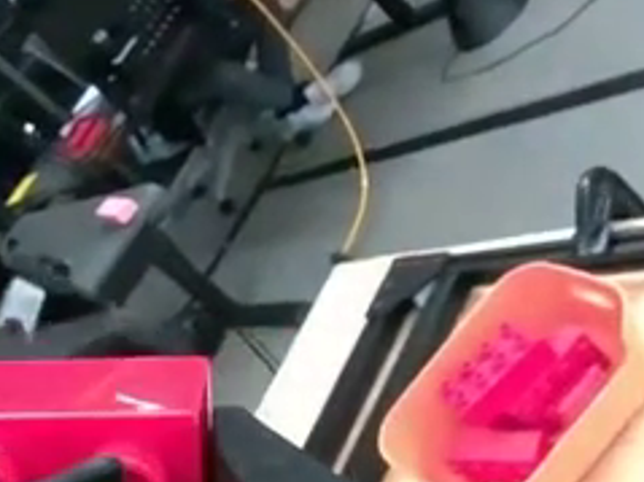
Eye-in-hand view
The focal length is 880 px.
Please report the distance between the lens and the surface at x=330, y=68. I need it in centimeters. It's 366cm away.
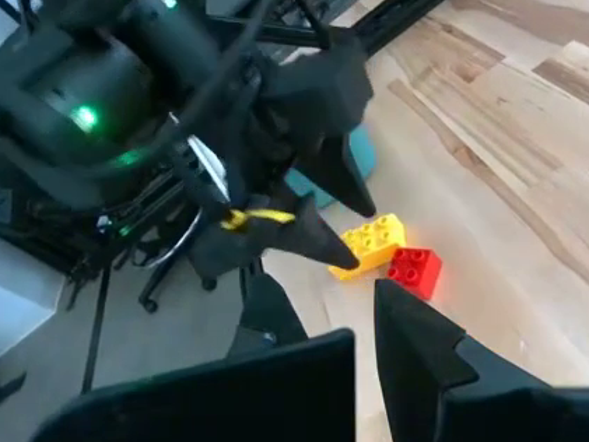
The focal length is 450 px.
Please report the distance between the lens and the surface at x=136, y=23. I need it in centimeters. It's 24cm away.
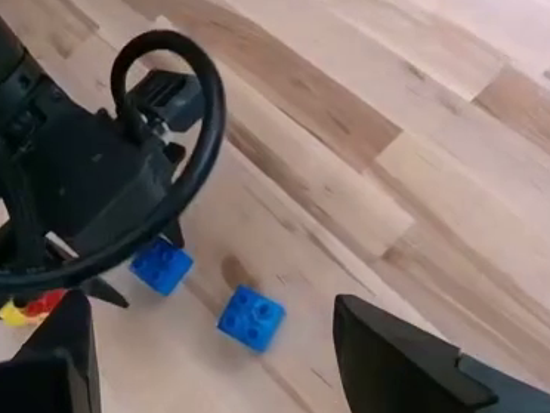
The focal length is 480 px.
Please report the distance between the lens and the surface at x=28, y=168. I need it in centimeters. It's 20cm away.
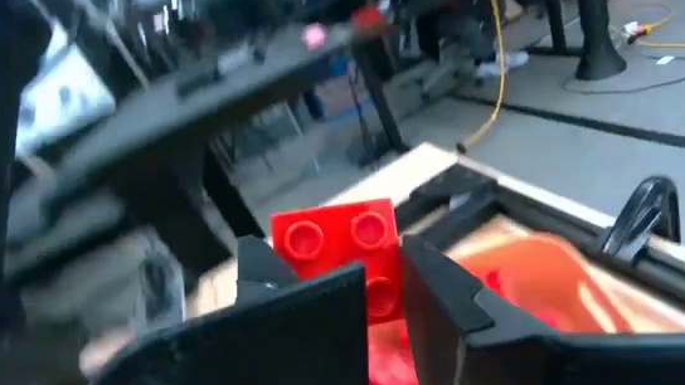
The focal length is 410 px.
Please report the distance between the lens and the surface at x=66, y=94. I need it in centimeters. It's 249cm away.
